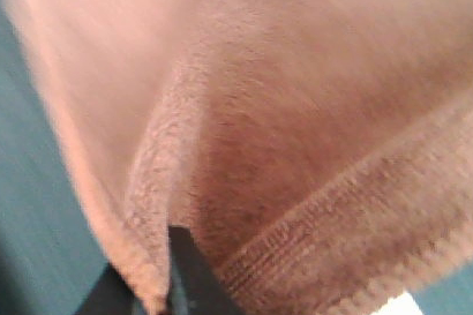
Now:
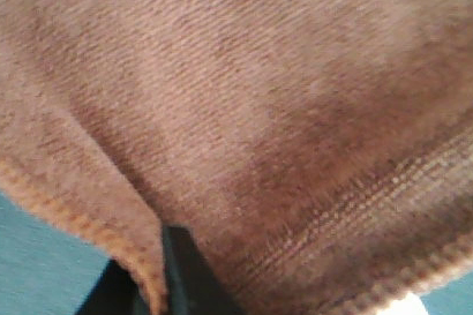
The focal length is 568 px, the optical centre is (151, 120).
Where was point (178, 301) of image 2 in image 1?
on the gripper
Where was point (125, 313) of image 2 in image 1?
on the gripper
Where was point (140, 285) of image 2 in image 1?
on the gripper
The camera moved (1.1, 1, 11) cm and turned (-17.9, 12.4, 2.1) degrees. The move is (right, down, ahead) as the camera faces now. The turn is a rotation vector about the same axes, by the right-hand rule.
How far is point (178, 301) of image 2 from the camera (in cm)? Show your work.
Same point in image 1: it moves with the camera, so can't triangulate
Depth by eye ≈ 8.8 cm
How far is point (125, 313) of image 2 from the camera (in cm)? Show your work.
Same point in image 1: it moves with the camera, so can't triangulate
Depth by eye ≈ 8.4 cm
